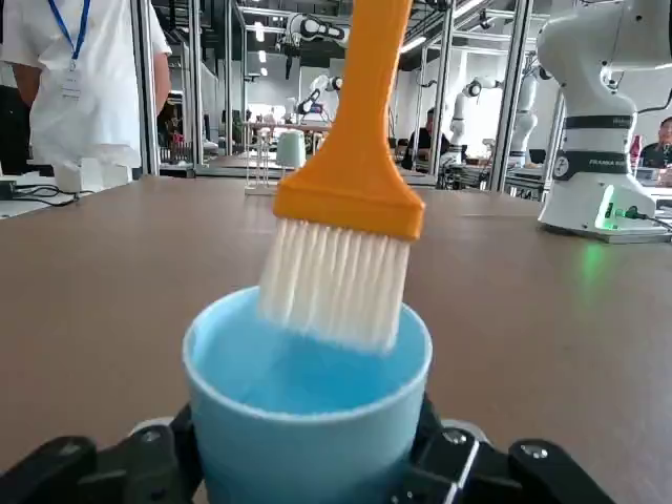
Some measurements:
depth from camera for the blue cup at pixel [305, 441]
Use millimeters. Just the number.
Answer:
88
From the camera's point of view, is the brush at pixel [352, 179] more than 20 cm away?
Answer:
No.
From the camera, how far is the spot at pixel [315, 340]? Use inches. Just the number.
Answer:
5.8
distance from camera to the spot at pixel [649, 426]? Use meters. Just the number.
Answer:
0.218
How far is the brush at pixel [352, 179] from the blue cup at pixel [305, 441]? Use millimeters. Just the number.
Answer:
64
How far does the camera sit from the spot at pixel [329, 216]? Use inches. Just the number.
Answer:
4.3
